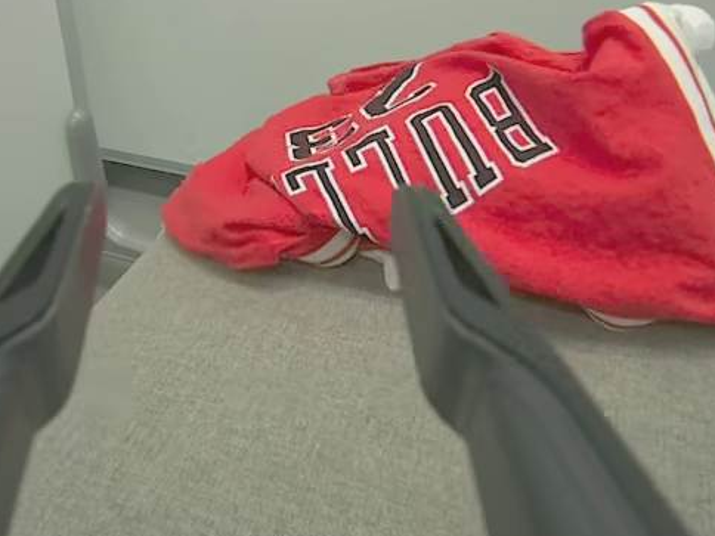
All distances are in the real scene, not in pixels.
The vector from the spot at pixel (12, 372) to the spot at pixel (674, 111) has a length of 30.8 centimeters.
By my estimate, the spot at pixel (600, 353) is 32.4 centimeters from the camera.
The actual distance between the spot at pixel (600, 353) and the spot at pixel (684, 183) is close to 7.6 centimeters.
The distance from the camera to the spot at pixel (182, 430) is 28.8 centimeters.
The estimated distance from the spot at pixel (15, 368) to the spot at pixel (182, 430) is 22.5 centimeters.
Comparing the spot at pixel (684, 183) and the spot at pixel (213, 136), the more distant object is the spot at pixel (213, 136).
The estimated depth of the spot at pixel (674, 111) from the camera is 32.0 centimeters.
